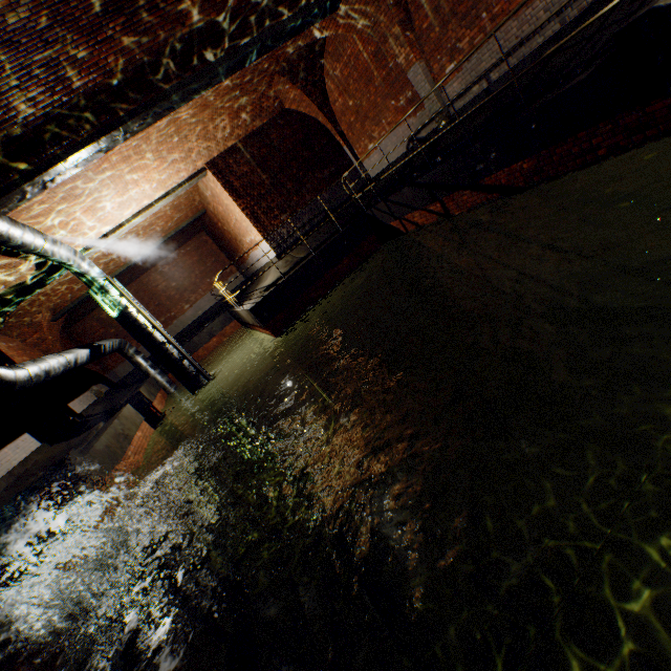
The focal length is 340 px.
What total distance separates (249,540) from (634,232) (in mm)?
10919

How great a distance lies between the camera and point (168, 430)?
11977mm

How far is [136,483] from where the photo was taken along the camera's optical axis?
770 centimetres

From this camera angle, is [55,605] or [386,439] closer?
[55,605]

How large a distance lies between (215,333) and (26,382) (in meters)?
12.7

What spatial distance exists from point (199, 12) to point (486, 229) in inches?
276

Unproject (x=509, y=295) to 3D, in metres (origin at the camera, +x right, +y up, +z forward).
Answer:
(4.61, 1.07, 8.91)

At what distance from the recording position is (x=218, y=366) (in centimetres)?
1933

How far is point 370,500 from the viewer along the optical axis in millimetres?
8391

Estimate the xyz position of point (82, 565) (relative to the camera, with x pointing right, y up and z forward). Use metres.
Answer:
(-3.88, -3.53, 5.14)

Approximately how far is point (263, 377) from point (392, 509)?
13.6 metres

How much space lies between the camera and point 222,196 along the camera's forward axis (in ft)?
40.5

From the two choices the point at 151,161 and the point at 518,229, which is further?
the point at 151,161

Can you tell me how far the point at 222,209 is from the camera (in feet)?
44.7

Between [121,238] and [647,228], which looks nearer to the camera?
[647,228]

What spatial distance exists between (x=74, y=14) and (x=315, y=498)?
1064cm

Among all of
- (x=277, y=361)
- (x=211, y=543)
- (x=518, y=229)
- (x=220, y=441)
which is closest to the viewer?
(x=518, y=229)

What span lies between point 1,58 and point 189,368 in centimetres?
867

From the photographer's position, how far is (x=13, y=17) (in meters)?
4.04

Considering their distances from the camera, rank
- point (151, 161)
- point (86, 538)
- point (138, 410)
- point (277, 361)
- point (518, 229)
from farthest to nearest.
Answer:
point (277, 361)
point (138, 410)
point (151, 161)
point (518, 229)
point (86, 538)

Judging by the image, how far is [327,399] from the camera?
1192 centimetres

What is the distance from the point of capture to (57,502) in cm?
525

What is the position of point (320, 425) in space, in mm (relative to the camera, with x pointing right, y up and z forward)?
(-539, -3179, 11898)
